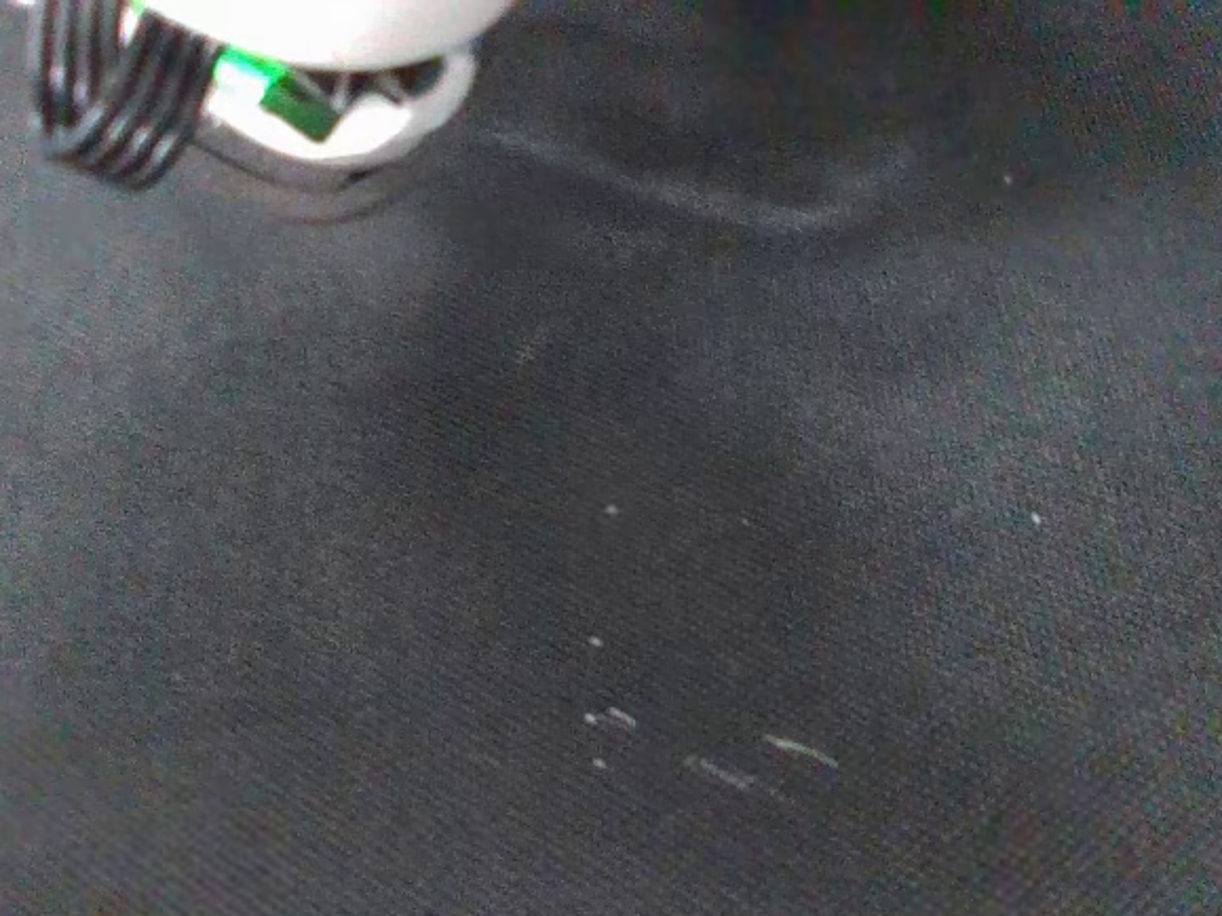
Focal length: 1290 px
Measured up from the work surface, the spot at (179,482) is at 0 cm.
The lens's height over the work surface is 10 cm.
